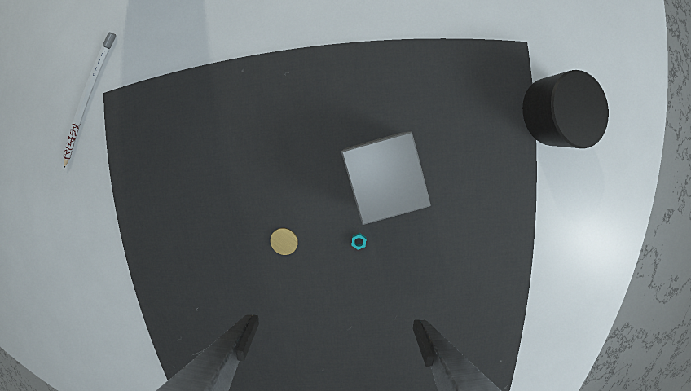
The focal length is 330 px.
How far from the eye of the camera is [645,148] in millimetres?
204

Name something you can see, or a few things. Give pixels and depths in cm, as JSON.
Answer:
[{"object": "cylinder", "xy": [566, 110], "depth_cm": 16.4}, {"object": "nut", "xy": [358, 245], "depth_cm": 22.6}, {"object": "block", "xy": [386, 177], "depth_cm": 17.4}, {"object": "pencil", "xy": [86, 96], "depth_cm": 21.5}, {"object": "coin", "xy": [283, 241], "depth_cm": 22.9}]

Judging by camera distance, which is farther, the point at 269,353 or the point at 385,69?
the point at 269,353

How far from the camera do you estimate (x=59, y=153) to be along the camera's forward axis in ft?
0.761

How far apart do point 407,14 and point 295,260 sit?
19.3cm

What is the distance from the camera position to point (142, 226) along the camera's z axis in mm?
236

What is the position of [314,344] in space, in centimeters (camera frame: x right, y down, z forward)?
(-2.5, 12.0, 24.6)

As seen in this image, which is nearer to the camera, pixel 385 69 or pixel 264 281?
pixel 385 69

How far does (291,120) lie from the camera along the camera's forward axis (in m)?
0.216

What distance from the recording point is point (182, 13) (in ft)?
0.677

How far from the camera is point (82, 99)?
0.701 feet

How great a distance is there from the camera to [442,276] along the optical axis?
23.0 cm

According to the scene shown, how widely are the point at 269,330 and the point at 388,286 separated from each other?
10.3cm

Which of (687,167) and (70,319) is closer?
(70,319)

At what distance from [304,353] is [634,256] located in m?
0.317

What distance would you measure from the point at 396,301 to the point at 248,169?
0.477 feet

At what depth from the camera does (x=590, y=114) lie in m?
0.163

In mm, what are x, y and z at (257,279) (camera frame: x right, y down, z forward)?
(-67, 64, 238)
